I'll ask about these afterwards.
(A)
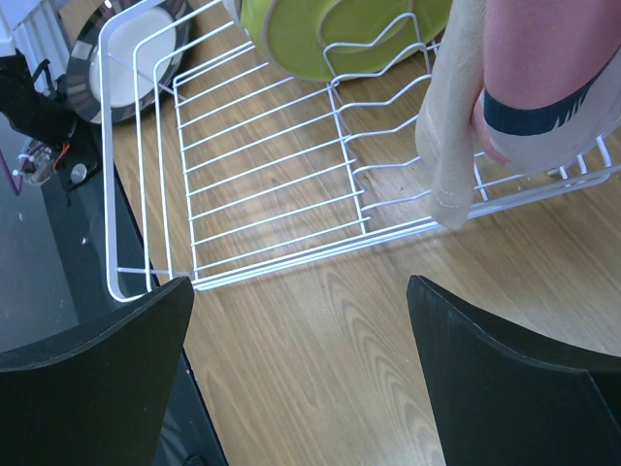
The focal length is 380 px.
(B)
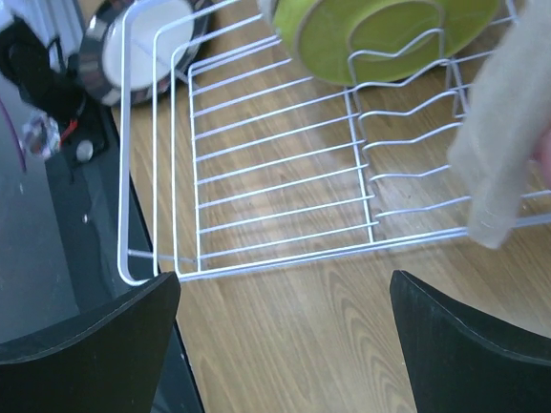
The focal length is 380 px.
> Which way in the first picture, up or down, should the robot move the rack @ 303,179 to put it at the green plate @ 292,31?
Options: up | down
up
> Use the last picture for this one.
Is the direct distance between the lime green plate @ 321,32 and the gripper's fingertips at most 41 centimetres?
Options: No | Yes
Yes
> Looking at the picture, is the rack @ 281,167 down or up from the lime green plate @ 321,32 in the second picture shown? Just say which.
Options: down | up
down
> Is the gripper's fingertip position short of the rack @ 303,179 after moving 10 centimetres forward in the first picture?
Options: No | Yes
Yes
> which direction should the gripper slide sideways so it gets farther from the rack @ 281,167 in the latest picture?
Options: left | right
right
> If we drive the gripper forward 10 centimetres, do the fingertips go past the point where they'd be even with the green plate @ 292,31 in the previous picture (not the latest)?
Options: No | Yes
No
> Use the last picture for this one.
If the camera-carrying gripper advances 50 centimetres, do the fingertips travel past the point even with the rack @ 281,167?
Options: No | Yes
Yes
